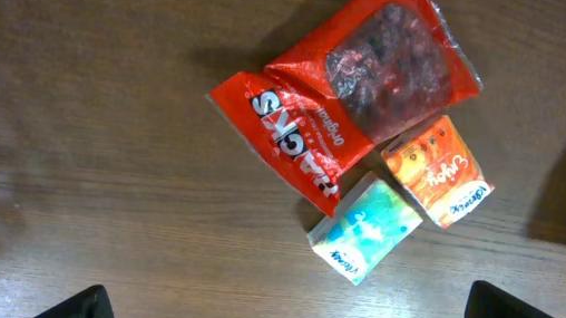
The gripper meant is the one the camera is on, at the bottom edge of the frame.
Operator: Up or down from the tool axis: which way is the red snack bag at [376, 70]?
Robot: Up.
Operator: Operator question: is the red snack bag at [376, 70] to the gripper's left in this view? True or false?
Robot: False
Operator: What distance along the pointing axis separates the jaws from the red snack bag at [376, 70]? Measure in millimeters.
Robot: 169 mm forward.
